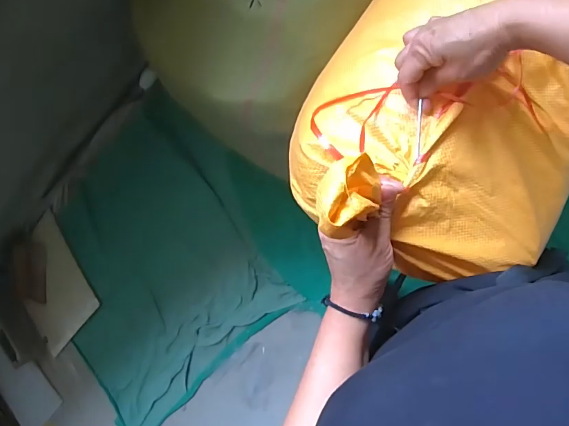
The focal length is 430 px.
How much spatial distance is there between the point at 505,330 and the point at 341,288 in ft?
0.571

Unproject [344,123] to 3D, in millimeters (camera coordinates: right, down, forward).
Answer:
(56, -88, 409)

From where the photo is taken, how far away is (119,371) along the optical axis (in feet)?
5.330

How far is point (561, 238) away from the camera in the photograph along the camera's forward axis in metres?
1.113

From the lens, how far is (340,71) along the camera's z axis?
1.464 ft

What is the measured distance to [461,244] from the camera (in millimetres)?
392

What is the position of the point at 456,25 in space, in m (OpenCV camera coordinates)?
(0.130, -0.158, 0.304)

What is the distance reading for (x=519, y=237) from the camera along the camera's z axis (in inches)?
15.82

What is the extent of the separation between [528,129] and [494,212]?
0.097m

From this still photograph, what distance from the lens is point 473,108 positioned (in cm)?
36.8

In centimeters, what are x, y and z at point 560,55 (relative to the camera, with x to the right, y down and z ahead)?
(19.3, -12.4, 24.8)

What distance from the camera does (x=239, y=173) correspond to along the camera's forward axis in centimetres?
138.3

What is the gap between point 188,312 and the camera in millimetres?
1505

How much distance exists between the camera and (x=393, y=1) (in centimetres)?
44.3

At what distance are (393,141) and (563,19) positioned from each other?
0.194 metres
